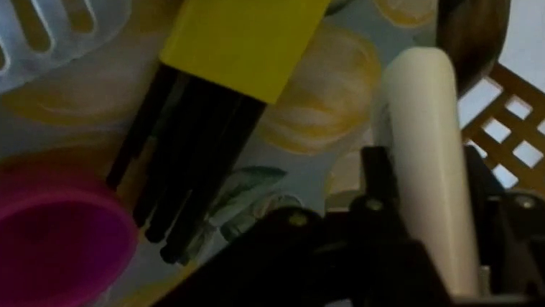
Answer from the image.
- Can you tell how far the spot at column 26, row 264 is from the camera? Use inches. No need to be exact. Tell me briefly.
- Roughly 8 inches from the viewpoint.
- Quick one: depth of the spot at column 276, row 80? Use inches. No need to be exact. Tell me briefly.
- 8 inches, roughly.
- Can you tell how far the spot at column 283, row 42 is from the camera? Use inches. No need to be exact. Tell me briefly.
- Around 8 inches.
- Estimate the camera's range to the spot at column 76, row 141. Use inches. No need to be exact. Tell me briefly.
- Estimated at 8 inches.
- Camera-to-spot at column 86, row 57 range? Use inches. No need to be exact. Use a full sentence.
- The camera is 8 inches from the spot at column 86, row 57.
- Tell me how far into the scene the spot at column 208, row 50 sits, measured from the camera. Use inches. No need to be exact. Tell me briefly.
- Looks like 8 inches.
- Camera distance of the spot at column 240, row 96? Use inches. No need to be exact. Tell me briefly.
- Approximately 9 inches.
